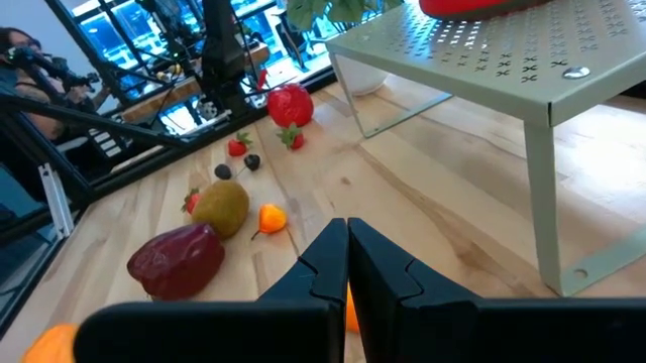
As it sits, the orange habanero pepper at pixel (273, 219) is 2.6 cm tall.
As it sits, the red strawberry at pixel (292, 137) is 2.9 cm tall.
